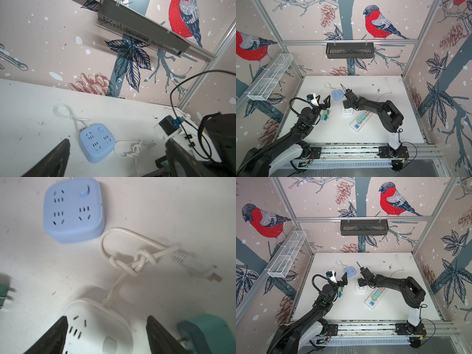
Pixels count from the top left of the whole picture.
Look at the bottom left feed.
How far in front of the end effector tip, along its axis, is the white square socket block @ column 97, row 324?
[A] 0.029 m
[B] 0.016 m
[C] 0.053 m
B
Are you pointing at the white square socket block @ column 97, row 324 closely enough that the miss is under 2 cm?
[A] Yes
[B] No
B
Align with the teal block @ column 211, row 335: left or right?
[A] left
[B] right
B
